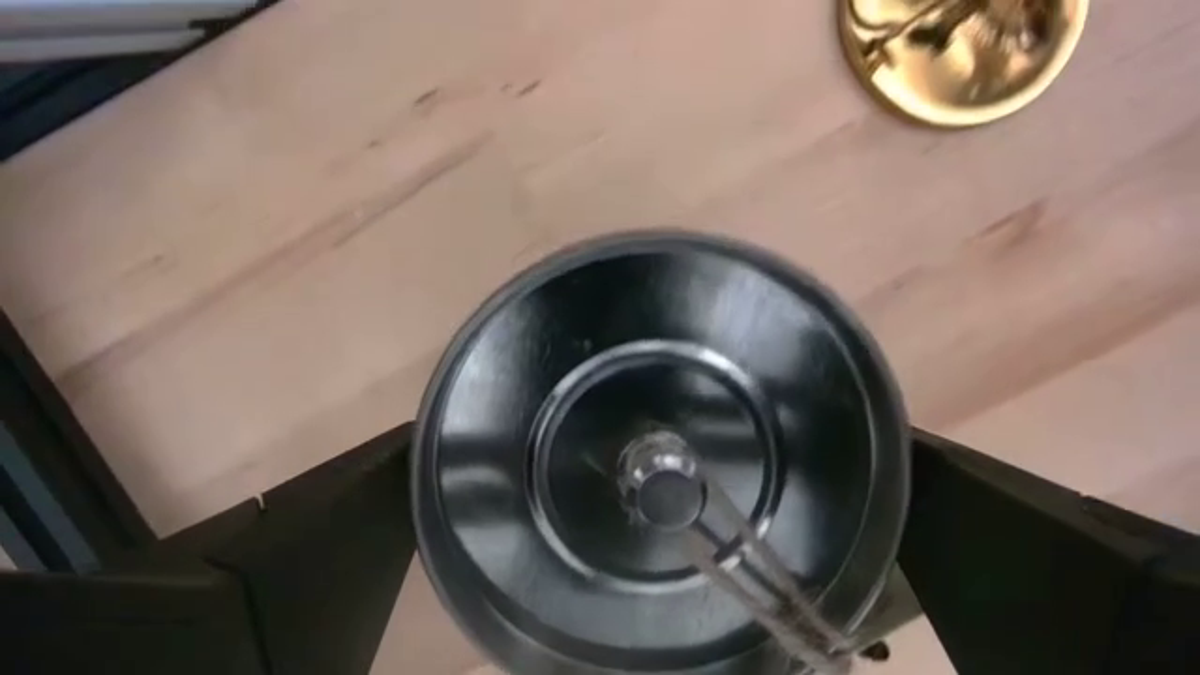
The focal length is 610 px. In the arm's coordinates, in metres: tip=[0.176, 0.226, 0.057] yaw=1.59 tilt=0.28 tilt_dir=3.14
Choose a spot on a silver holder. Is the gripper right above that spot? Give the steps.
Silver holder: pixel (655, 469)
Going straight down, the gripper lands at: (652, 444)
Gap right in the image ~ -0.002 m
Gap up in the image ~ 0.003 m
Image right, in the arm's axes = (cos(yaw), sin(yaw)) = (cos(1.59), sin(1.59)) = (-0.019, 1.000)
Image up, in the arm's axes = (-sin(yaw), cos(yaw)) = (-1.000, -0.019)
Move = gap right * image right + gap up * image up = -0.002 * (-0.019, 1.000) + 0.003 * (-1.000, -0.019) = (-0.003, -0.002) m
New position = tip + move = (0.176, 0.226) + (-0.003, -0.002) = (0.173, 0.224) m
Length of the move = sqrt((-0.003)**2 + (-0.002)**2) = 0.004 m
Lined up (within 0.02 m)? 0.004 < 0.02, so yes
